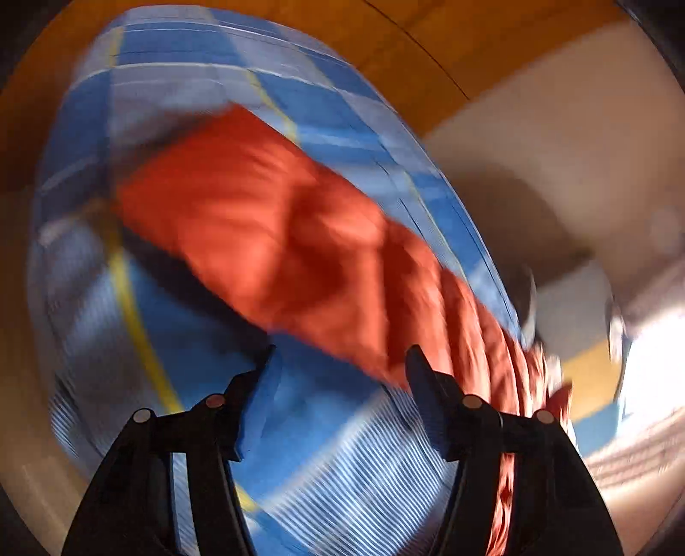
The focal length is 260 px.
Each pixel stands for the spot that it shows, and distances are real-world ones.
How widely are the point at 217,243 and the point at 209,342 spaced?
0.130 ft

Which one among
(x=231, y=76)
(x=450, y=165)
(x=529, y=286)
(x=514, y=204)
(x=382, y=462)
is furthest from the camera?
(x=450, y=165)

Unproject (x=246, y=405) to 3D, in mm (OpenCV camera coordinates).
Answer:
(-29, 36, 72)

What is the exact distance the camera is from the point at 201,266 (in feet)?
0.289

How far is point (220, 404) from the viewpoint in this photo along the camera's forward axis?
7.0 cm

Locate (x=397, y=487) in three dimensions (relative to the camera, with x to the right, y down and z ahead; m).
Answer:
(0.033, 0.119, 0.122)

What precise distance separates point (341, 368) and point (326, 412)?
25 mm

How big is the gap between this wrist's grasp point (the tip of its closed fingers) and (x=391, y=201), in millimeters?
166

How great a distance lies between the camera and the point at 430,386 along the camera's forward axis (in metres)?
0.084

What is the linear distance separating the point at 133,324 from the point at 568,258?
1.369 meters

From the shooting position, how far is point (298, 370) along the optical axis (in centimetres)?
11.6

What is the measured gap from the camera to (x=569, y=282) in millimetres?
770

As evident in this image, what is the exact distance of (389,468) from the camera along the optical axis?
124 millimetres

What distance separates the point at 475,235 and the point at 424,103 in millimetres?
973

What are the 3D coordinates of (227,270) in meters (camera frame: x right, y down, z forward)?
(-0.044, -0.007, 0.094)

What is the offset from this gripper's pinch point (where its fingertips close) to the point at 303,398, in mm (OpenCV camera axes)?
(-17, 16, -18)

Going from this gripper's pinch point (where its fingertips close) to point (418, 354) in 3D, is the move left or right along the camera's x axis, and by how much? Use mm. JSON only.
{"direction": "right", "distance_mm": 31}

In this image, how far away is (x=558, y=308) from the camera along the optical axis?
806 mm

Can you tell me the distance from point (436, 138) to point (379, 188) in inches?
53.24

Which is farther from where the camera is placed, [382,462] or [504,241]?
[504,241]

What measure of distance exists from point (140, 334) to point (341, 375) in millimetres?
97

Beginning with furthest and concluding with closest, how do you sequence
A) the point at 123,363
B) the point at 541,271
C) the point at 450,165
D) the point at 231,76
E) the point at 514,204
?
the point at 450,165 > the point at 514,204 > the point at 541,271 > the point at 231,76 > the point at 123,363

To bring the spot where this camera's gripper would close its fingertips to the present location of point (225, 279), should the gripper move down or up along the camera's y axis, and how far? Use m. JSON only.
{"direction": "up", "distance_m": 0.038}

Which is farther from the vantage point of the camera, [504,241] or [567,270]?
[504,241]

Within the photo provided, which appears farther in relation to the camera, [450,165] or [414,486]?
[450,165]

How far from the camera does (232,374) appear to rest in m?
0.098

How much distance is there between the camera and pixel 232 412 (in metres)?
0.068
